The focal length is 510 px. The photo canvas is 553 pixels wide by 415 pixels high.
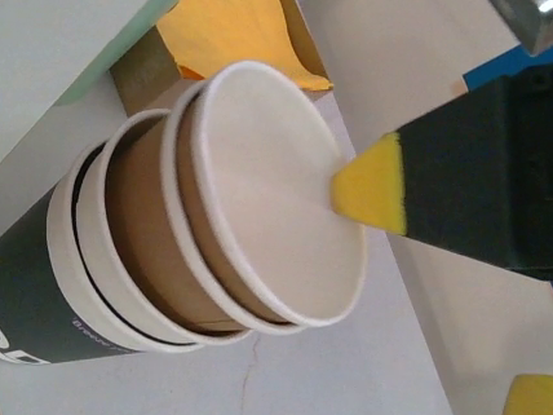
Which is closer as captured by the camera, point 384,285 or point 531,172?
point 531,172

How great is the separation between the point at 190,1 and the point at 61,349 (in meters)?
0.294

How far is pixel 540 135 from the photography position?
0.509ft

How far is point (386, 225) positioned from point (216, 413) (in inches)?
8.04

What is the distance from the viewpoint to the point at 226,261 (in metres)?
0.135

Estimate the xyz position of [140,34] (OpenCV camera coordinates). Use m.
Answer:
(-0.078, -0.099, 0.286)

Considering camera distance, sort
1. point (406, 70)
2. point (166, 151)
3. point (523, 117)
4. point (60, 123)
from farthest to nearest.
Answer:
point (406, 70) → point (60, 123) → point (523, 117) → point (166, 151)

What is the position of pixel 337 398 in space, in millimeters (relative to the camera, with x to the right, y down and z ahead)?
(49, 155, 413)

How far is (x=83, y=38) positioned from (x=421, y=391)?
1.684 ft

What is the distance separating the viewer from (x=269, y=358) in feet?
1.211

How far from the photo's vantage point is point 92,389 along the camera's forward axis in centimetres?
25.9

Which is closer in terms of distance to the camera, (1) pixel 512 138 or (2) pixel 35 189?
(1) pixel 512 138

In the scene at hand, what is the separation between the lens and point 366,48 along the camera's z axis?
675 millimetres

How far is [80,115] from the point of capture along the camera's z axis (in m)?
0.320

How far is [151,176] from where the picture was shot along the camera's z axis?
14.2 centimetres

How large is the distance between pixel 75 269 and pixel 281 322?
0.065 m

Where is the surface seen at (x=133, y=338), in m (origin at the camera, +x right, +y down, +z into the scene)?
(-0.046, 0.042, 0.160)

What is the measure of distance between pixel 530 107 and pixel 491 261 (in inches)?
1.87

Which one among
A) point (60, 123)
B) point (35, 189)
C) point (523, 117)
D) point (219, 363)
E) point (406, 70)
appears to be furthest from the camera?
point (406, 70)

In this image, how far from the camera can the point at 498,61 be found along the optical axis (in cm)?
58.5

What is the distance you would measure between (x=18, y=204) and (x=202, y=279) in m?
0.176

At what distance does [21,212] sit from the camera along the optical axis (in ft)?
0.869

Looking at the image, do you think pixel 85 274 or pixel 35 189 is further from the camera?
pixel 35 189
